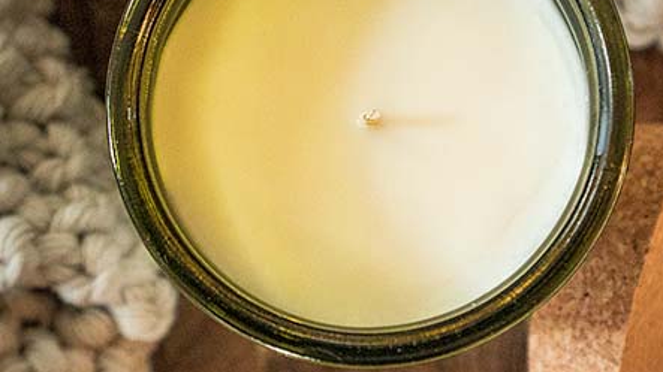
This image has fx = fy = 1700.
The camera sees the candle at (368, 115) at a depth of 27.4 cm.
